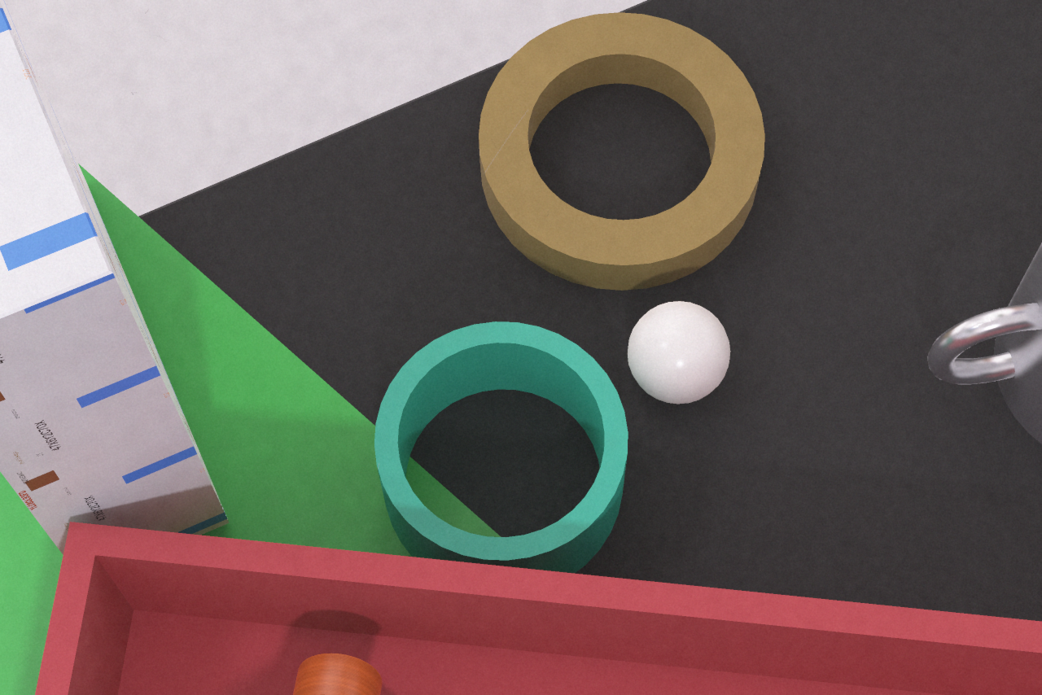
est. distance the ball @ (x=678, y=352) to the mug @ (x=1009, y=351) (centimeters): 12.9
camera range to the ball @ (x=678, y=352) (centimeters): 76.5
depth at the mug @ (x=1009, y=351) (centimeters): 77.9
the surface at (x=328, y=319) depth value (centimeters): 81.3
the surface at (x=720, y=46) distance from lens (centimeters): 86.1
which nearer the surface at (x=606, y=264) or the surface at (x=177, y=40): surface at (x=606, y=264)
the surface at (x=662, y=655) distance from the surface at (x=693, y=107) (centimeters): 23.6
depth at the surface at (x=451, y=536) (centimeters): 72.8
